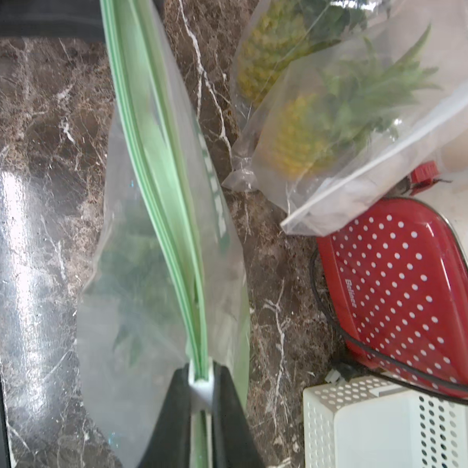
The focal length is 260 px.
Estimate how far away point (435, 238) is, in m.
0.285
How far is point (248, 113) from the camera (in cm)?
39.9
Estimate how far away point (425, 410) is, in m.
0.470
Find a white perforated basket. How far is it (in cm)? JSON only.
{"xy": [372, 424], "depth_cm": 46.6}
